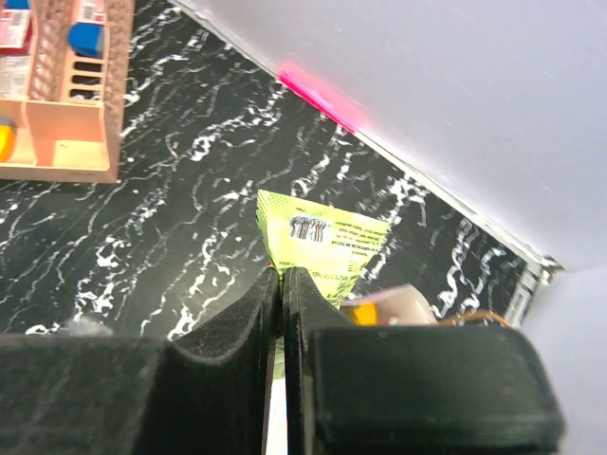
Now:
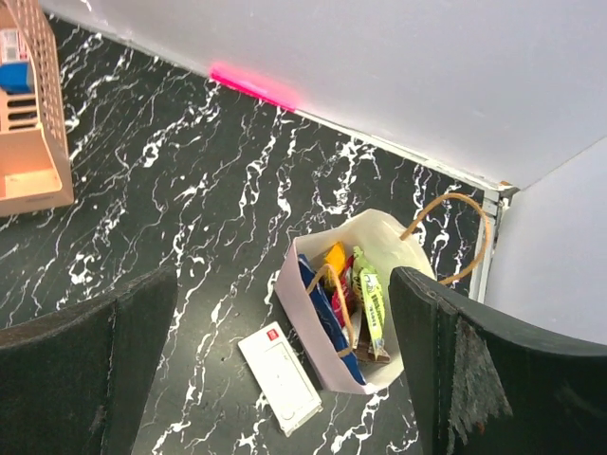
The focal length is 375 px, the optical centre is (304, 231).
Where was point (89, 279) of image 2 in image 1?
[115, 264]
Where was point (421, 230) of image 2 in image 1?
[452, 290]
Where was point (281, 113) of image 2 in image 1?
[341, 133]
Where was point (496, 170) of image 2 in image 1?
[544, 243]
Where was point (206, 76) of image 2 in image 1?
[274, 75]
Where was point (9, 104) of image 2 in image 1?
[76, 66]
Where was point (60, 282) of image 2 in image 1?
[86, 261]
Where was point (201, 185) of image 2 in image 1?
[244, 192]
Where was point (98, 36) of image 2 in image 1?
[176, 9]
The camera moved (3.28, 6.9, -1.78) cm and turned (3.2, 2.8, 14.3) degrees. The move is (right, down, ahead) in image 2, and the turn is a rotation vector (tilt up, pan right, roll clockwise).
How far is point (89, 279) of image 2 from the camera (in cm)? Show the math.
Same point in image 1: (115, 264)
Lens distortion: small
Without the rotation = (115, 264) rotated by (-3.2, -2.8, -14.3) degrees = (107, 336)
Disparity in y = 336 − 279 = 57 px
Pixels from centre = 336 − 231 = 105 px
Depth = (focal length × move down − pixels from centre × move ahead) / disparity = (375 × 6.9 − 105 × (-1.78)) / 57 = (2587.5 − (-186.9)) / 57 = 2774.4 / 57 = 48.7 cm
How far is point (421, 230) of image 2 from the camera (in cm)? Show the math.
Same point in image 1: (452, 290)
Lens distortion: small
Without the rotation = (452, 290) rotated by (-3.2, -2.8, -14.3) degrees = (445, 274)
Disparity in y = 274 − 230 = 44 px
Pixels from centre = 274 − 231 = 43 px
Depth = (focal length × move down − pixels from centre × move ahead) / disparity = (375 × 6.9 − 43 × (-1.78)) / 44 = (2587.5 − (-76.54)) / 44 = 2664.04 / 44 = 60.5 cm
